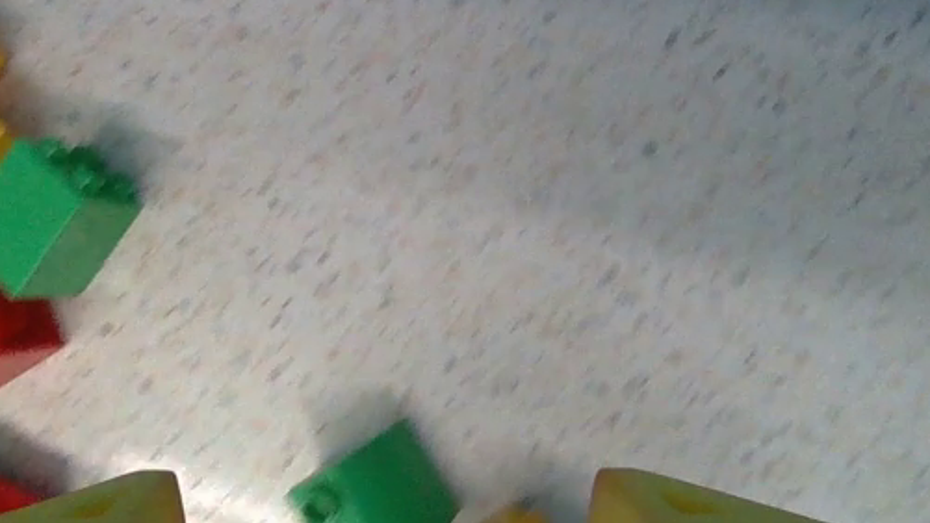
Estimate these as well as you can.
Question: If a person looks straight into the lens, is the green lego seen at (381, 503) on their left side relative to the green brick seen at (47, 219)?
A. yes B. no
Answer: A.

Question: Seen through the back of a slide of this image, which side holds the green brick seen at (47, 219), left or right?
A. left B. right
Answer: B.

